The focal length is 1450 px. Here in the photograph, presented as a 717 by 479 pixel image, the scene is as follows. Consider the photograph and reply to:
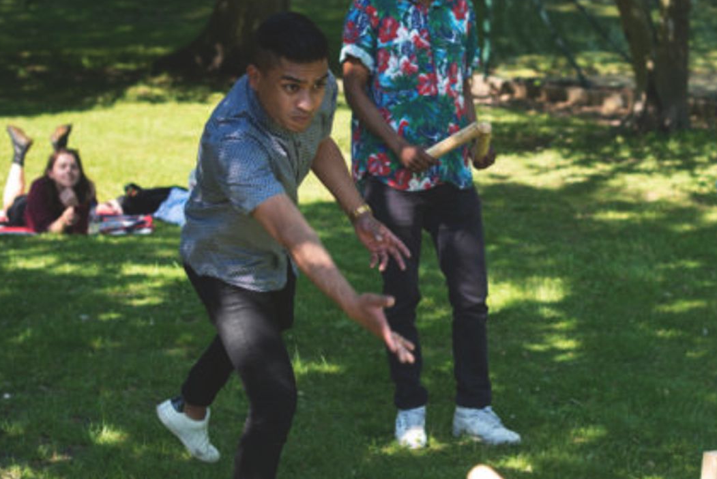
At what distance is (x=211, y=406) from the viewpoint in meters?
6.52

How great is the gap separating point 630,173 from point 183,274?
551 centimetres

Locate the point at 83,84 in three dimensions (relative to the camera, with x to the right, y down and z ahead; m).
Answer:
(-3.87, -2.18, 20.79)

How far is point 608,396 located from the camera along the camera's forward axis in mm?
6662

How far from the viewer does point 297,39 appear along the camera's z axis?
14.6ft

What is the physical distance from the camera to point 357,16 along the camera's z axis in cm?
588

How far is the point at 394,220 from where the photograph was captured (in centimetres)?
588

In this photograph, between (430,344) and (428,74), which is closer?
(428,74)

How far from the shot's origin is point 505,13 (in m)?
23.8

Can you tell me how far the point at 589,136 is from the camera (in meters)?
15.6

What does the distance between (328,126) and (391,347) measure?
111 centimetres

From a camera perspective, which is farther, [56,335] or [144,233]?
[144,233]

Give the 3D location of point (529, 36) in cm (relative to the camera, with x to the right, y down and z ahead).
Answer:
(275, -326, 2315)

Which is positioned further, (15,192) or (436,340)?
(15,192)

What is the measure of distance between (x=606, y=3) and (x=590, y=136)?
13705 millimetres

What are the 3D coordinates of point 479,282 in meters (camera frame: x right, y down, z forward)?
(0.50, 0.18, 5.98)

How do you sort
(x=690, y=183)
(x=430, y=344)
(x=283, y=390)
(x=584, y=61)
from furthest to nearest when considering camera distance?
1. (x=584, y=61)
2. (x=690, y=183)
3. (x=430, y=344)
4. (x=283, y=390)

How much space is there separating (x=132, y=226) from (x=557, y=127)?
7.11 m

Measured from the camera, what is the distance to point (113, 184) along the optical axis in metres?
12.9

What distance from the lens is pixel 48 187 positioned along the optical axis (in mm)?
10481

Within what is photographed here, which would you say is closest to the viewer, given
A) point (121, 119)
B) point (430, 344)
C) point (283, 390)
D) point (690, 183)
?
point (283, 390)

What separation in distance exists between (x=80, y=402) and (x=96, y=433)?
48 cm

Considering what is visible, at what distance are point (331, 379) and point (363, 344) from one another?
0.67m
